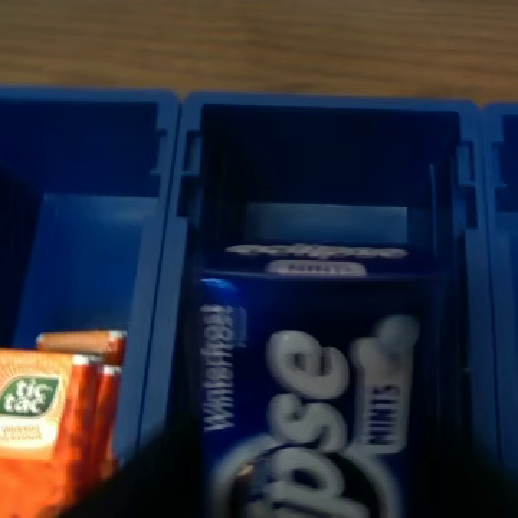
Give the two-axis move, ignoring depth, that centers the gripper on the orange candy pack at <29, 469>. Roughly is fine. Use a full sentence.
Relative to where the gripper currently aims, the orange candy pack at <29, 469> lies 10 cm to the left and 6 cm down.
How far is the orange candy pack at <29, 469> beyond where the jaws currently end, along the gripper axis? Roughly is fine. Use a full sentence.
In the pointing direction, the distance still to close between the jaws and the orange candy pack at <29, 469> is 3 cm.
